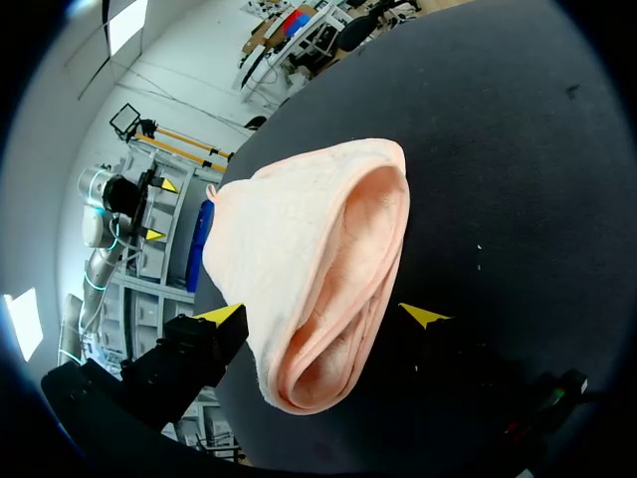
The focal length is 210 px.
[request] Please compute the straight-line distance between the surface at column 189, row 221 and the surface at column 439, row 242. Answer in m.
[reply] Around 2.027 metres.
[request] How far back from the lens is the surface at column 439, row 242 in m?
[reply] 0.097 metres from the camera.
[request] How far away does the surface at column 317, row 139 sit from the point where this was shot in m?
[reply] Looks like 0.225 metres.
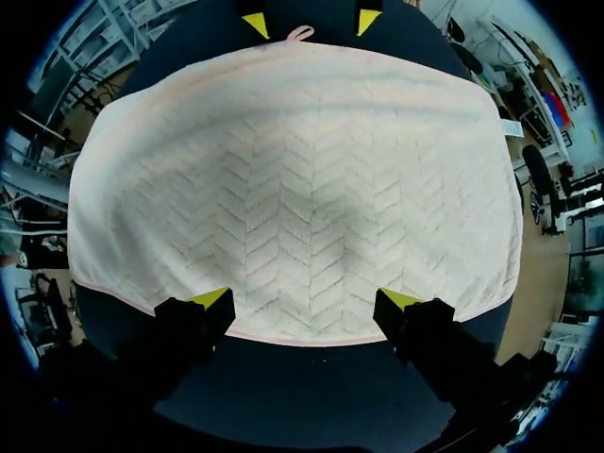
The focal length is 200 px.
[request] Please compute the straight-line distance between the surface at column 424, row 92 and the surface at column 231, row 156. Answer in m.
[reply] Around 0.234 metres.
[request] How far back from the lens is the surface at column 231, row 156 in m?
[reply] 0.160 metres from the camera.
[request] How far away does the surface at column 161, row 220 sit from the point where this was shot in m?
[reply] Looks like 0.153 metres.
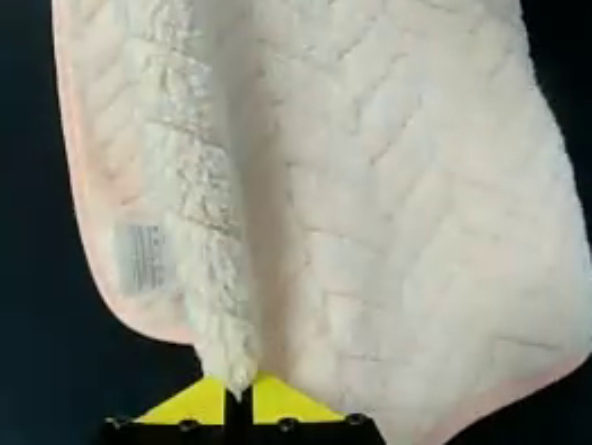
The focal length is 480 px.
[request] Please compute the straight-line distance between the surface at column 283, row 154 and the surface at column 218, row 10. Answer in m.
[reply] Around 0.050 metres.
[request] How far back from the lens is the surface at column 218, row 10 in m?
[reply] 0.136 metres from the camera.
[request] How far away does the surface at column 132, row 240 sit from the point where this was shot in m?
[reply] Looks like 0.202 metres.
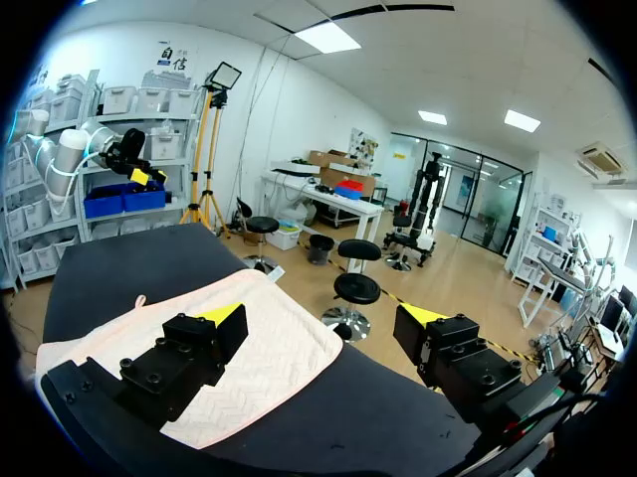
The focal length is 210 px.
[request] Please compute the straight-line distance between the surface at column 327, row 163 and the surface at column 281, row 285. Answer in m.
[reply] Around 2.079 metres.
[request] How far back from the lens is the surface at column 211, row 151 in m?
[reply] 1.697 metres from the camera.
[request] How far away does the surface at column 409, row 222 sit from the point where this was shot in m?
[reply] Looks like 2.465 metres.
